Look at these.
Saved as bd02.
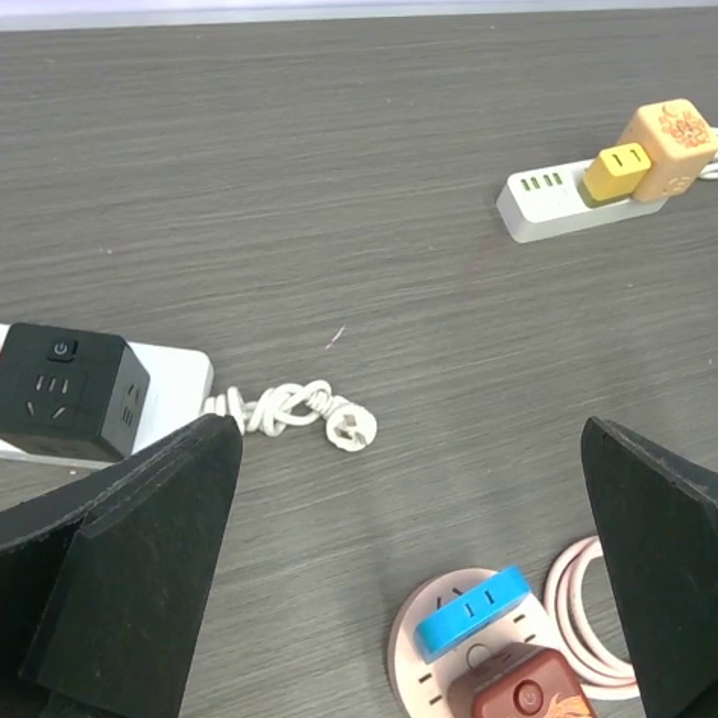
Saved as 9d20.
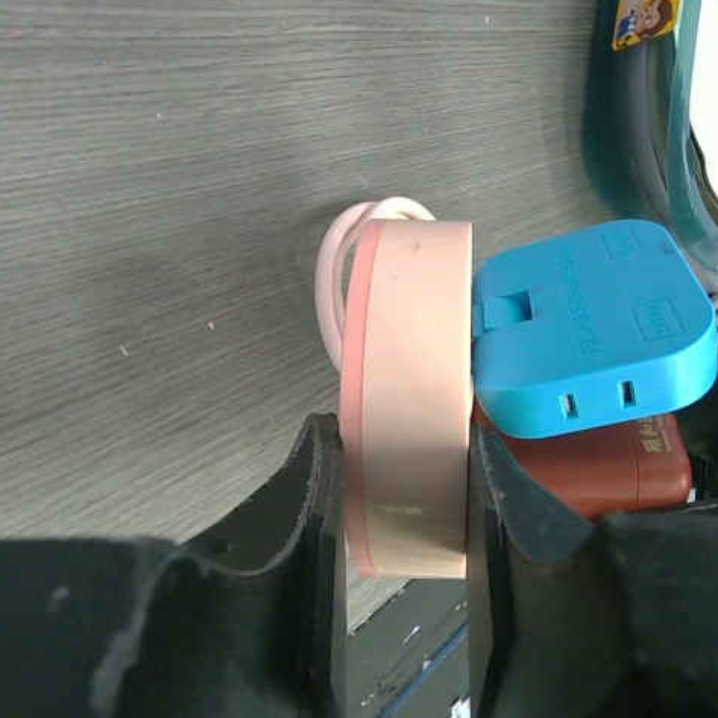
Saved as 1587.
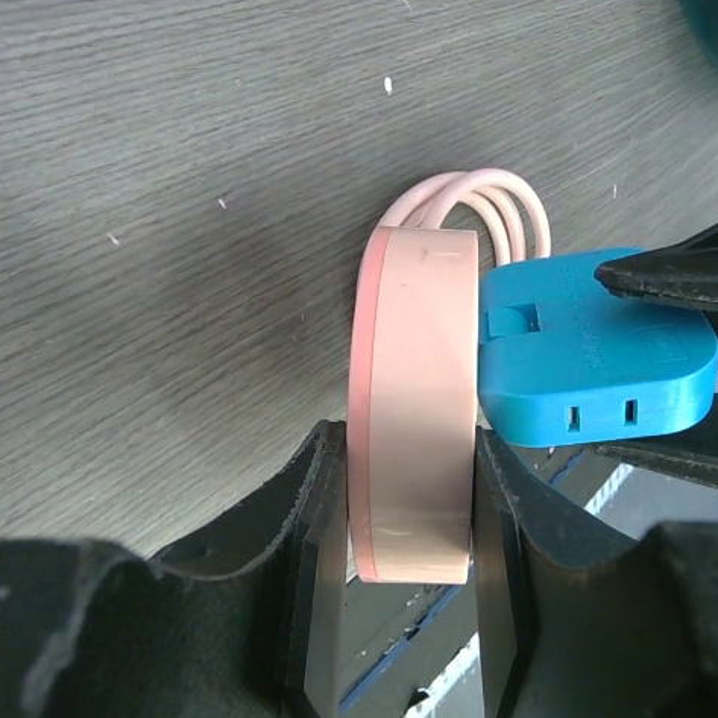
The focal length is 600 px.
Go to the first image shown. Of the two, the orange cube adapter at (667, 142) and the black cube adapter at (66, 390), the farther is the orange cube adapter.
